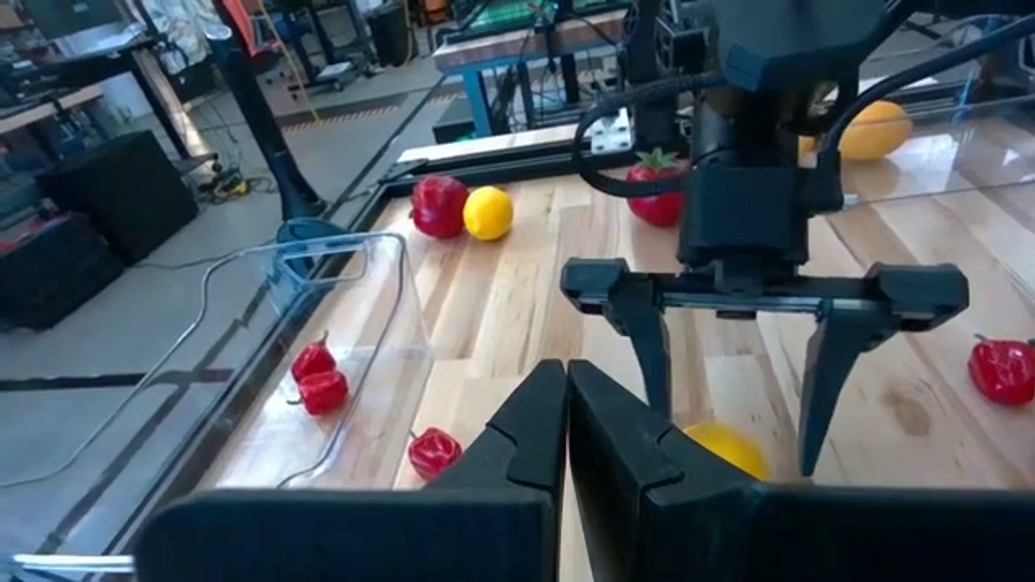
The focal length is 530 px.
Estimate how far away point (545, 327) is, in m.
0.432
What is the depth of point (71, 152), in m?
3.047
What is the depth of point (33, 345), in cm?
242.8
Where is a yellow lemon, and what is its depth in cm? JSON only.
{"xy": [487, 209], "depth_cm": 54.8}
